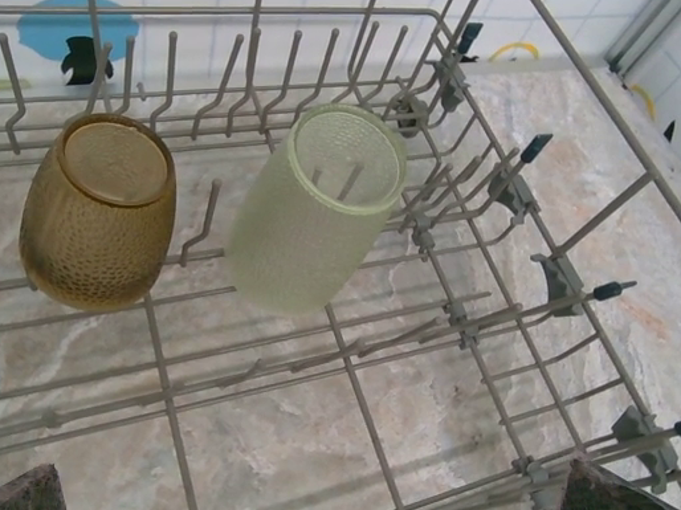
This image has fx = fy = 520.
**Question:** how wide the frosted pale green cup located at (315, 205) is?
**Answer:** 2.6 inches

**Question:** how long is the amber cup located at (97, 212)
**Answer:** 3.8 inches

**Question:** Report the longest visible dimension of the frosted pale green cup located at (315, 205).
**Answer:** 4.9 inches

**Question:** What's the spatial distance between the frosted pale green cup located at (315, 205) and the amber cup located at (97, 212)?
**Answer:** 3.6 inches

